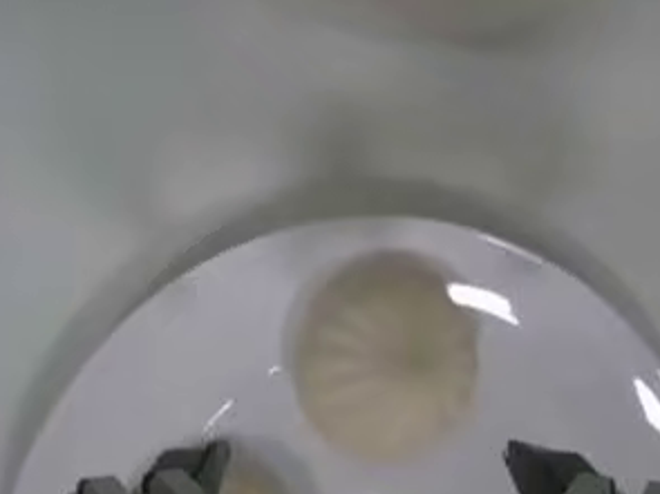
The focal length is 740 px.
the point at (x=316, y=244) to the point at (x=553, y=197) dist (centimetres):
13
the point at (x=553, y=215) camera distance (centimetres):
37
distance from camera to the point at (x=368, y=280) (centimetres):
32
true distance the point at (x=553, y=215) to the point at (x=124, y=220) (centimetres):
20
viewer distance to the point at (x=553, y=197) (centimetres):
37
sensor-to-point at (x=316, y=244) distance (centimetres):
32
